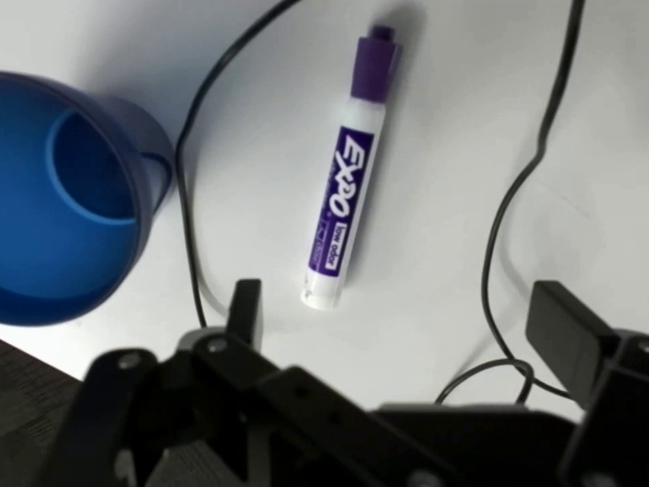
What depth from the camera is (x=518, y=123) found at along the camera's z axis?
0.735 feet

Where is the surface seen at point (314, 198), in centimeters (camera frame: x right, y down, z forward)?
(-0.5, -2.1, 23.0)

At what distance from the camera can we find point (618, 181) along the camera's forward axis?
0.764 feet

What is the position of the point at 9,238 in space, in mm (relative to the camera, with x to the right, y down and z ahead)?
(-116, -2, 178)

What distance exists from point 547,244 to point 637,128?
0.206 ft

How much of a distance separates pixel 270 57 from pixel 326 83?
0.026 meters

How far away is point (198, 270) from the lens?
9.39 inches

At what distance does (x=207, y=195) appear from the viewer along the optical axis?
228 millimetres

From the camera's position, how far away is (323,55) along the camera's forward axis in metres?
0.214

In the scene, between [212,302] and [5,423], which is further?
[5,423]

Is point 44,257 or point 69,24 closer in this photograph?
point 44,257

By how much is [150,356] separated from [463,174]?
0.169 metres

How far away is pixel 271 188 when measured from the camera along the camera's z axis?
0.750ft

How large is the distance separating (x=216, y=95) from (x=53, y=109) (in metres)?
0.070

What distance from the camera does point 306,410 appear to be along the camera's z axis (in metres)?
0.086

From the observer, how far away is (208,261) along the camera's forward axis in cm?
23.7

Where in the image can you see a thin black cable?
(493, 230)
